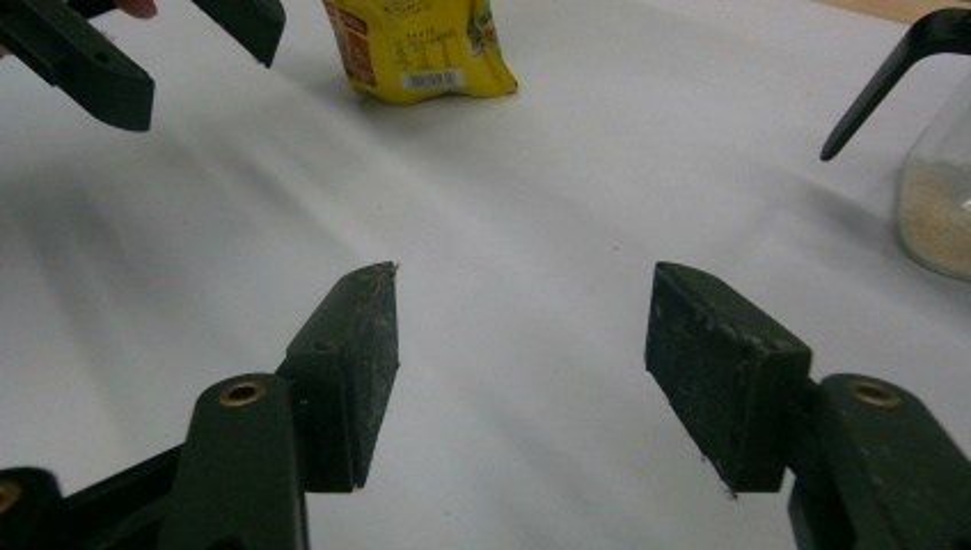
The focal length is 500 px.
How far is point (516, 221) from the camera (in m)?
0.23
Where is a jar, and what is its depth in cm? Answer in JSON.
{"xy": [940, 195], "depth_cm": 20.1}
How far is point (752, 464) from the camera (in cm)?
7.3
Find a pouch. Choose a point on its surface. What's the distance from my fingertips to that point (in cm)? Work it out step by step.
Where the fingertips would meet: at (524, 303), depth ~ 11.2 cm
Pouch: at (417, 44), depth ~ 24.9 cm
Forward = object depth - fingertip depth = 24.9 - 11.2 = 13.7 cm
Right of the fingertips ~ -4.2 cm
Down from the fingertips ~ -12.2 cm
Total distance = sqrt(forward**2 + right**2 + down**2) = sqrt(13.7**2 + (-4.2)**2 + (-12.2)**2) = 18.8 cm
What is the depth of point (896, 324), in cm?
17.4
